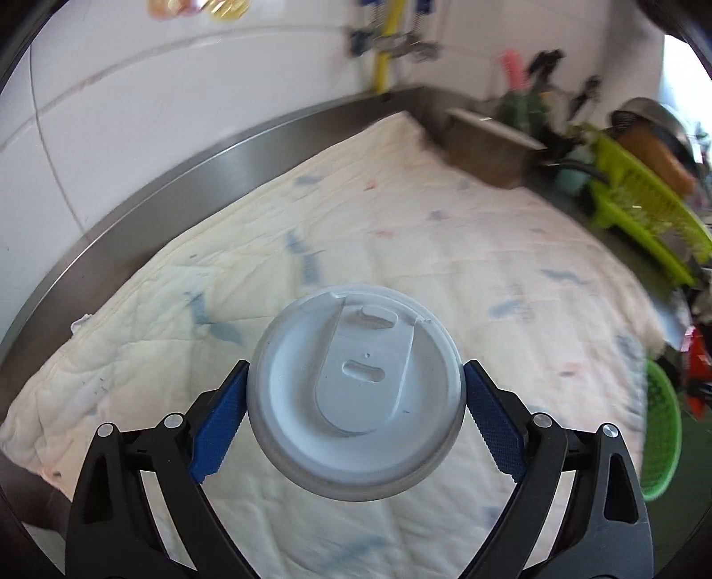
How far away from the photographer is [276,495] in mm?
135

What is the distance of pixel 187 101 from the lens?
0.15 metres

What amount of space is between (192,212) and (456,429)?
23.5cm

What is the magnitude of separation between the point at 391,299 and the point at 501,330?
17.0 centimetres

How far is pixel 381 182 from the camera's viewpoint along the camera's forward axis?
0.37 meters

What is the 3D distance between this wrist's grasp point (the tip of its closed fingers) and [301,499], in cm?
10.9

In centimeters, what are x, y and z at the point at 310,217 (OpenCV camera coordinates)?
(-5.4, -8.1, 30.6)

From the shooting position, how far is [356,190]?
350mm

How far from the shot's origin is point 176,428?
6.1cm

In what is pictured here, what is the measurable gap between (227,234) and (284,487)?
215 millimetres

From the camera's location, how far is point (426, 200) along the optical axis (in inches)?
13.83

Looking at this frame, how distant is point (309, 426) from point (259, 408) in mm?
19

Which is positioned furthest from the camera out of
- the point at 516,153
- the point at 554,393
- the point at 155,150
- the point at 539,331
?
the point at 516,153

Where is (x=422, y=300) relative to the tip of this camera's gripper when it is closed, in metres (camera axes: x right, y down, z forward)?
(0.059, -0.023, 0.113)

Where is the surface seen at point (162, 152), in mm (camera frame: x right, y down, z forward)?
(-158, -109, 160)

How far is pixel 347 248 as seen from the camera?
0.28 metres

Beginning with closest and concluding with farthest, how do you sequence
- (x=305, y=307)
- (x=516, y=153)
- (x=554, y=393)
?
(x=305, y=307)
(x=554, y=393)
(x=516, y=153)

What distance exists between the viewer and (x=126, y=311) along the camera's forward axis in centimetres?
14.7

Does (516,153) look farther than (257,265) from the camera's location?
Yes

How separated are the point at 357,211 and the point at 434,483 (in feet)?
0.95

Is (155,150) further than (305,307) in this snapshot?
Yes

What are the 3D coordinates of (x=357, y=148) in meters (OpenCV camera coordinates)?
(0.000, -0.199, 0.358)

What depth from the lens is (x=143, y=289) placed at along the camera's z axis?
0.522 feet

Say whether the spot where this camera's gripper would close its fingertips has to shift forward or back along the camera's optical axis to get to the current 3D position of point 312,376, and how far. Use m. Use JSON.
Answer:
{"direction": "back", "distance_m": 0.036}

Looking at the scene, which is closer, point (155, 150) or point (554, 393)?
point (155, 150)

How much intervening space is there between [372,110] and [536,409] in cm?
43.7

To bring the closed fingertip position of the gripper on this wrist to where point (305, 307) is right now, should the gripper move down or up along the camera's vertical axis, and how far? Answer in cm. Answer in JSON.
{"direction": "up", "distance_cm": 2.7}
